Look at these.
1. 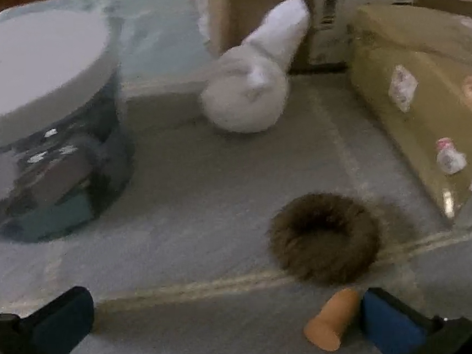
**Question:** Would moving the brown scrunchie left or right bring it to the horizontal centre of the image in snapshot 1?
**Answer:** left

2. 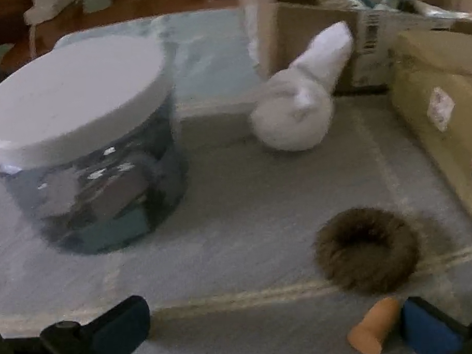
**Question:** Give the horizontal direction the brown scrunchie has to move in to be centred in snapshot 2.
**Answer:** left

